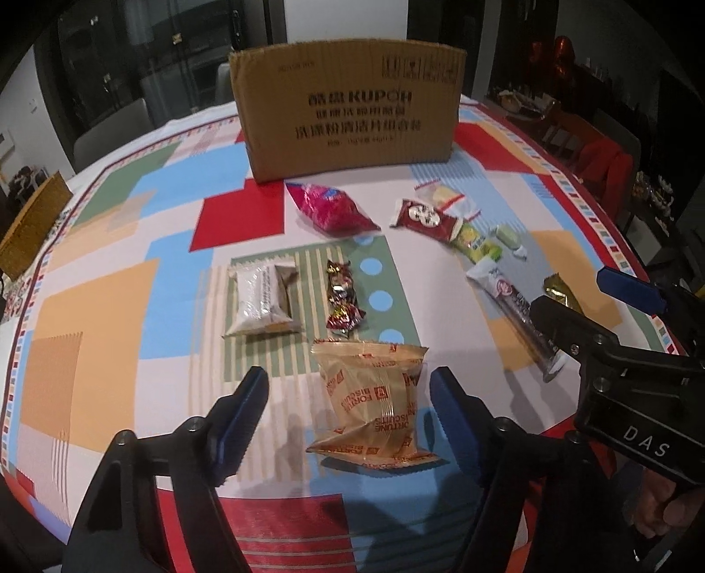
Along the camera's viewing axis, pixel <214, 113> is 48.6 cm out.
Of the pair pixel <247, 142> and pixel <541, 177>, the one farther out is pixel <541, 177>.
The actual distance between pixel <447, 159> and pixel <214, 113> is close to 56.5 cm.
